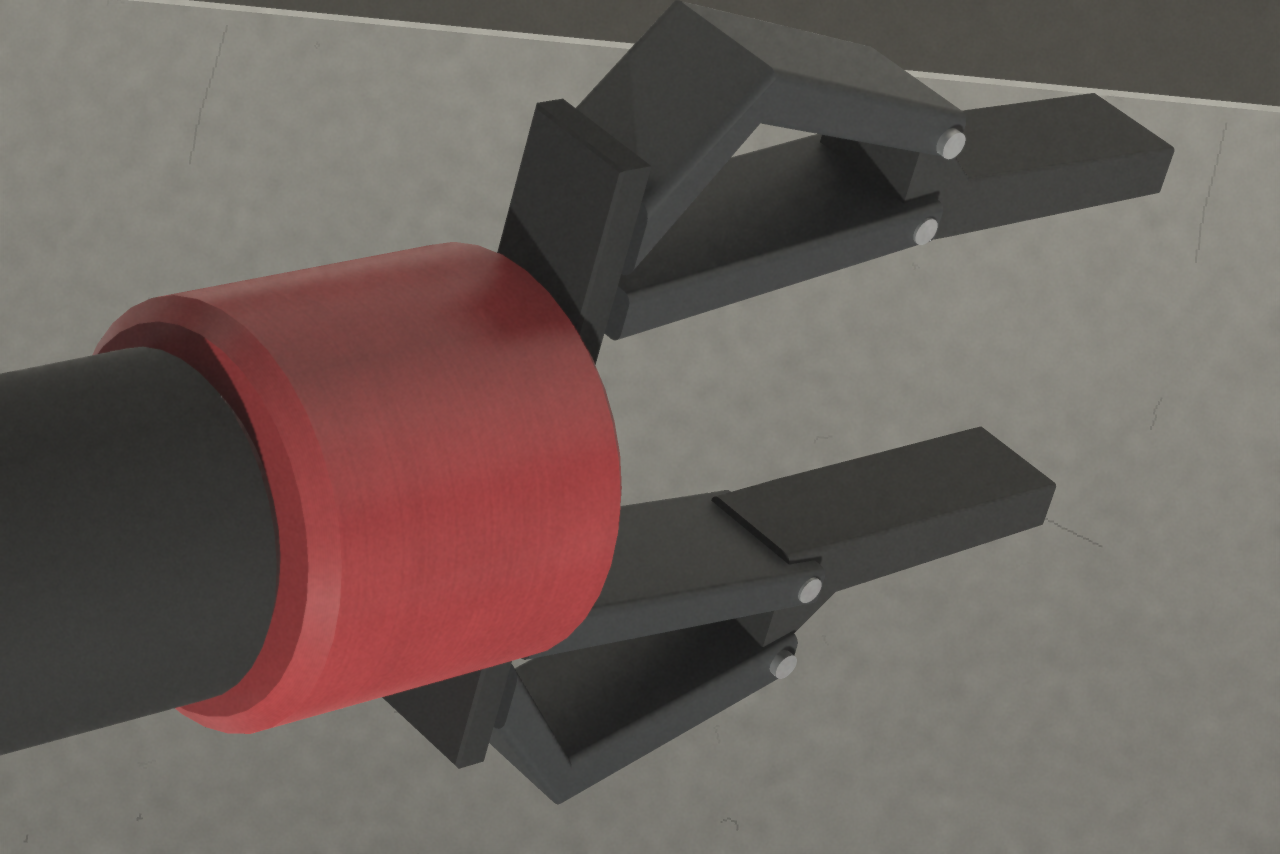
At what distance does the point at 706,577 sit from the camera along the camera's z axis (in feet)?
2.140

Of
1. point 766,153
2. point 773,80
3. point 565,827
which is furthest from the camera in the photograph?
point 565,827

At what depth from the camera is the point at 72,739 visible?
0.930m

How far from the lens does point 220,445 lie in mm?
555

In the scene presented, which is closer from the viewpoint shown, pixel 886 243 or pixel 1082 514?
pixel 886 243

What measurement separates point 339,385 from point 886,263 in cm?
40.2

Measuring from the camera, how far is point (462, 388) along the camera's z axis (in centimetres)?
57.5

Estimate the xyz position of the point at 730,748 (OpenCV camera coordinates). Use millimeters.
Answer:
(20, 71, 930)

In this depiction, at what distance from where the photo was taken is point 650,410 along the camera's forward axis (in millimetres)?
945

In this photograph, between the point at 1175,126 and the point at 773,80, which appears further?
the point at 1175,126

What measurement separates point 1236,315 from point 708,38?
0.374 meters

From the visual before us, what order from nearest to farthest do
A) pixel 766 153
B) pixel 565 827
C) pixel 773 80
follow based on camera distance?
pixel 773 80, pixel 766 153, pixel 565 827

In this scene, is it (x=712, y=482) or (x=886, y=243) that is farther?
(x=712, y=482)

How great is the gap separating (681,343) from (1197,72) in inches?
14.87

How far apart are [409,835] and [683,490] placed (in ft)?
0.323

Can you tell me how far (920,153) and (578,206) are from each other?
2.50 inches

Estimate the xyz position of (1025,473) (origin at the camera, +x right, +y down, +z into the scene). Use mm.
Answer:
(65, 8, 706)

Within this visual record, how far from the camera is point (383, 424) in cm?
56.4

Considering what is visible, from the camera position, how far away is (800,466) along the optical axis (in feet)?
3.092

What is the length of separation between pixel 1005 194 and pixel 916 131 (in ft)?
0.108

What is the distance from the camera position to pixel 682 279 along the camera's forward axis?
602 millimetres

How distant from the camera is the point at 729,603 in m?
0.654

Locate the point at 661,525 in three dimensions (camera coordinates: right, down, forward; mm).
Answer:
(3, 16, 663)
